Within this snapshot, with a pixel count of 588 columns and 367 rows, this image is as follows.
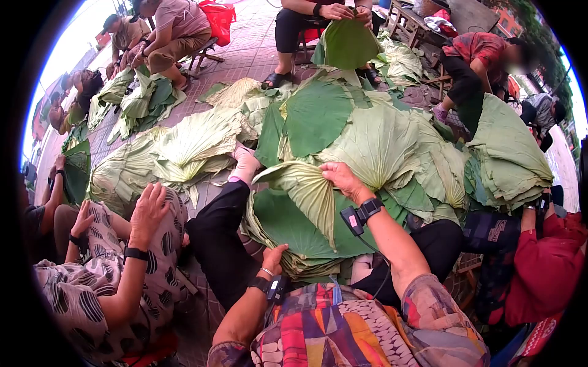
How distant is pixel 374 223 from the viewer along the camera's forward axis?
382 millimetres

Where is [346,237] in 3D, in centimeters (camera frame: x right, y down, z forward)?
(13.9, 19.5, 63.4)

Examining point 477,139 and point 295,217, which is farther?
point 295,217

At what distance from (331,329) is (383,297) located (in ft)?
0.88

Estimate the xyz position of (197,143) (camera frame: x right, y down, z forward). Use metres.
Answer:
(-0.518, -0.185, 0.760)

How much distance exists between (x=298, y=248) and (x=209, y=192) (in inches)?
18.88

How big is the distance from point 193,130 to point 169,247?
2.070 feet

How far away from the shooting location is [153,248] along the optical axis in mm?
336

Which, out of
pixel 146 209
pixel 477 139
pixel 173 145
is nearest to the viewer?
pixel 146 209

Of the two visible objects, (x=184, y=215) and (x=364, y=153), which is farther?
(x=364, y=153)

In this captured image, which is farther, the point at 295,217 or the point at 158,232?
the point at 295,217

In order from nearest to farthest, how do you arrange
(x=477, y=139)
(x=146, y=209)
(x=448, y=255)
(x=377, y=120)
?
(x=448, y=255), (x=146, y=209), (x=477, y=139), (x=377, y=120)

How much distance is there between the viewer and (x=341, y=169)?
44.5cm

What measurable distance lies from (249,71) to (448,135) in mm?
1322

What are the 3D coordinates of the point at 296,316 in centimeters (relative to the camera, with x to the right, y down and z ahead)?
(-1.9, 22.9, 26.1)

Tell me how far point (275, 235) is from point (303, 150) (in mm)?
362

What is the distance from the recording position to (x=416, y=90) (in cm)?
104.5

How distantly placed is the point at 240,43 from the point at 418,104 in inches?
58.11

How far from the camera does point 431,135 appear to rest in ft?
2.43

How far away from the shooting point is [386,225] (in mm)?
366

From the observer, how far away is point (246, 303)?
0.32 meters

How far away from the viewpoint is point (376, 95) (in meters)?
0.83

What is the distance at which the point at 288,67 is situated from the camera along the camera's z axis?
3.054 feet
